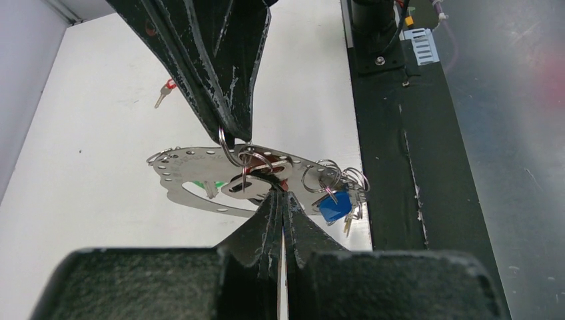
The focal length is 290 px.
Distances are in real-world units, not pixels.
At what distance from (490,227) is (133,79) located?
68.1cm

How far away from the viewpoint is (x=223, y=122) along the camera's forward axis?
0.457 feet

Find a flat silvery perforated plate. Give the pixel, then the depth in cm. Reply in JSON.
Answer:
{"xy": [194, 163], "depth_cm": 16.0}

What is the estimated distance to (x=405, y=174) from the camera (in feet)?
1.275

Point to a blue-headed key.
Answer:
[334,206]

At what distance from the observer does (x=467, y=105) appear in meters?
0.400

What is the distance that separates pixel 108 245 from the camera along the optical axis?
0.491 m

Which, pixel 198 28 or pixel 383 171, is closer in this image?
pixel 198 28

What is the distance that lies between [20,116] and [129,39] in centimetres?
28.8

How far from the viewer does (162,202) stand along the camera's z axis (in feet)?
1.616

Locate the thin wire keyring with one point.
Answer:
(228,154)

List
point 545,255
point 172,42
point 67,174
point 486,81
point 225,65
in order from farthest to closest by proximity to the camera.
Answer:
point 67,174 → point 486,81 → point 545,255 → point 225,65 → point 172,42

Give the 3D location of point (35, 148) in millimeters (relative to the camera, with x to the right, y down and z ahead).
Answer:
(-556, -32, 633)

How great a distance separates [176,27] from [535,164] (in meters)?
0.426

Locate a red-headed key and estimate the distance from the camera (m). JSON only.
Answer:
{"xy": [166, 90], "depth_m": 0.557}

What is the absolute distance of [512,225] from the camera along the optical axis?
0.339 m

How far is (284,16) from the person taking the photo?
55.5 cm

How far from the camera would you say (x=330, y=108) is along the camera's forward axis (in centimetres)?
45.6

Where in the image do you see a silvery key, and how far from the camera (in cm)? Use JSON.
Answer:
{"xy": [243, 186], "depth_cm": 16.9}

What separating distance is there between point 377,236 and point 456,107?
21.2 cm

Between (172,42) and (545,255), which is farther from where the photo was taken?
(545,255)

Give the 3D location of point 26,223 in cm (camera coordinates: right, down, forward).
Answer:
(-50.8, 11.9, 55.9)
